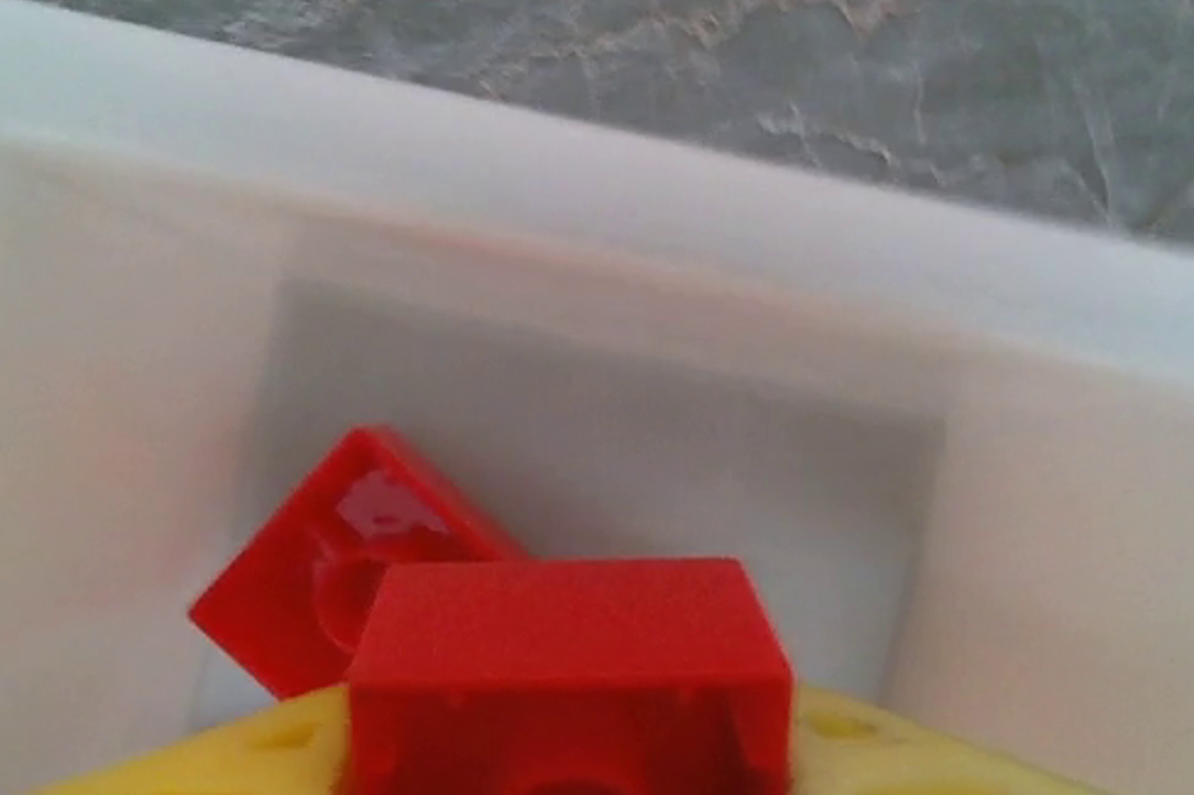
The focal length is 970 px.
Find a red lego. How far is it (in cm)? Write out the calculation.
Position in the image: (563, 788)
Opposite edges: (351, 760), (786, 760)
Size in the image = 786 - 351 = 435 px
Real size ≈ 3.3 cm
Distance = focal length · real size / size in the image = 970 · 3.3 / 435 = 7.4 cm
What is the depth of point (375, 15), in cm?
14.5
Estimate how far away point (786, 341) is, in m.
0.134
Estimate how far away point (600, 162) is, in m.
0.067
